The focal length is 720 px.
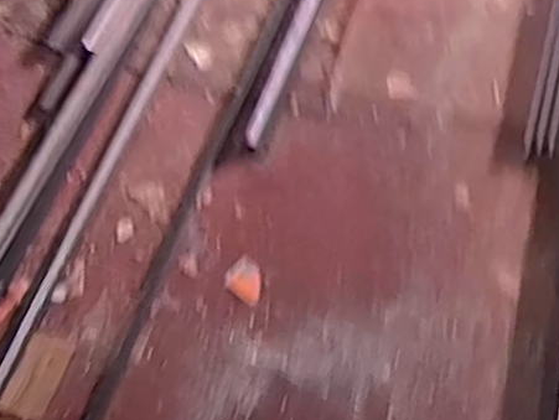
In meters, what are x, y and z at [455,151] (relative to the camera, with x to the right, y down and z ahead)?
(0.471, -0.156, 1.926)

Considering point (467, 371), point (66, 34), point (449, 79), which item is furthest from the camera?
point (66, 34)

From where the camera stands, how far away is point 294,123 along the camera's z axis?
1.99 metres

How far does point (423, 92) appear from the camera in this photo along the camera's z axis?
2018 mm

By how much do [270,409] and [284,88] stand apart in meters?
0.88

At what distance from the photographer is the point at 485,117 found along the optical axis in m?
1.96

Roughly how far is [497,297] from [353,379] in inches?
15.87

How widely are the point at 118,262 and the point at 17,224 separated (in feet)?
1.00

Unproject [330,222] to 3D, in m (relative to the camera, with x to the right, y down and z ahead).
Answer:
(0.132, 0.032, 1.880)

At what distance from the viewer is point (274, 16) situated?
212.6 cm

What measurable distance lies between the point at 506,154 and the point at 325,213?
1.682 ft

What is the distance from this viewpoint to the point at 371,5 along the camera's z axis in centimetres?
219.9

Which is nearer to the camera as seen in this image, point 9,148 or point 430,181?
point 430,181

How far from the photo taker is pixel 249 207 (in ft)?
6.24

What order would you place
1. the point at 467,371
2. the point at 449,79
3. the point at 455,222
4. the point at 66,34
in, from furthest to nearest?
the point at 66,34 → the point at 449,79 → the point at 455,222 → the point at 467,371

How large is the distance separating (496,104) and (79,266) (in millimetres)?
1198

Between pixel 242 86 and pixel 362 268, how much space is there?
624 mm

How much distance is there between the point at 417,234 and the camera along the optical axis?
182.9 centimetres

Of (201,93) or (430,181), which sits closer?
(430,181)

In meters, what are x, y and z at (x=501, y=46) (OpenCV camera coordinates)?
(0.649, -0.479, 2.098)

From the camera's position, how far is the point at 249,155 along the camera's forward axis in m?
1.97

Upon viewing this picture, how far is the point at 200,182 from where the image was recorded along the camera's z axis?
6.218 feet

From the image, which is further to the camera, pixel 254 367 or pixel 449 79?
pixel 449 79
